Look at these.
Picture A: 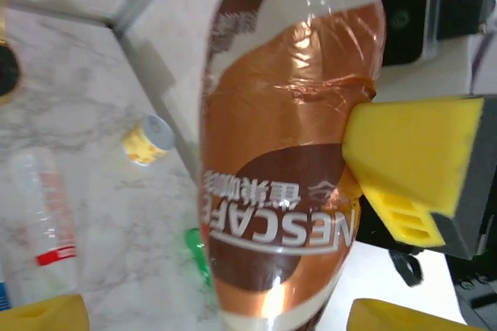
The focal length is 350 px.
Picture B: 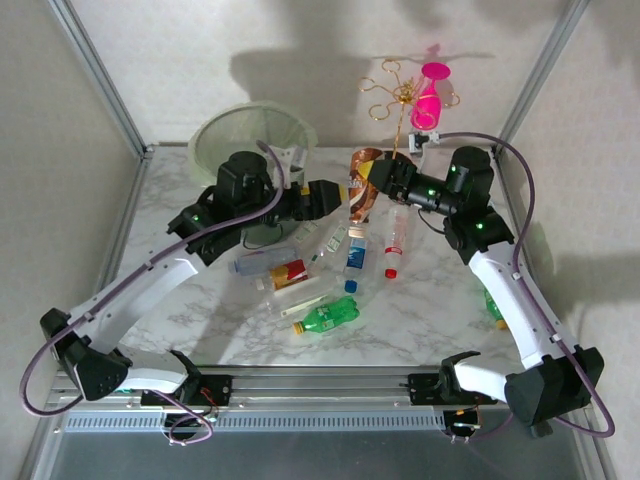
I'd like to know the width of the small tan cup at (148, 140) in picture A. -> 9.2 cm
